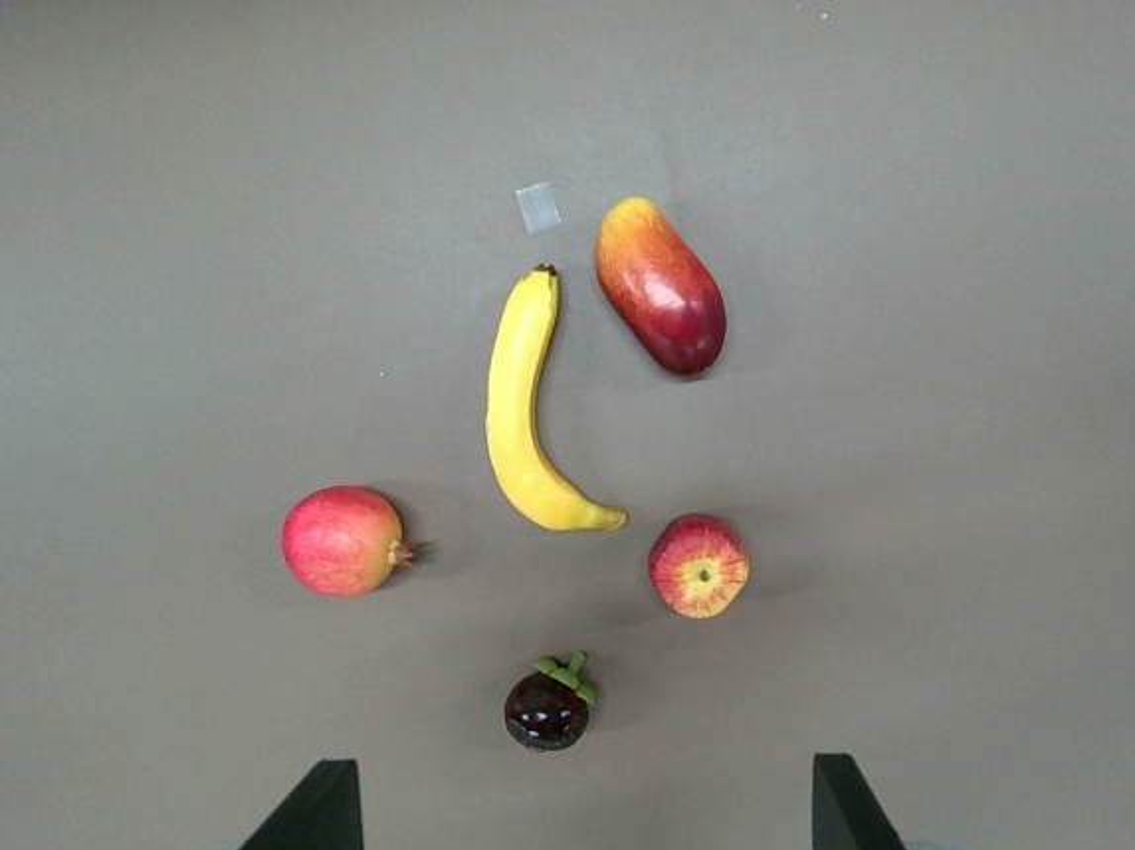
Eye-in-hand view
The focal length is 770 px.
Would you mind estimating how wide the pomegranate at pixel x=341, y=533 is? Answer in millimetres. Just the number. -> 77
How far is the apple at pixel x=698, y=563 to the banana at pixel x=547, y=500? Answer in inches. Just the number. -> 4.5
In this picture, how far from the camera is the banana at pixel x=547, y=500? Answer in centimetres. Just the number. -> 53.8
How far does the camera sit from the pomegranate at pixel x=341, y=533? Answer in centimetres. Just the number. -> 50.6
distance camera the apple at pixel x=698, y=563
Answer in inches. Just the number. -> 20.2
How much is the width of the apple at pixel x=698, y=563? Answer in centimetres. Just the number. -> 6.4
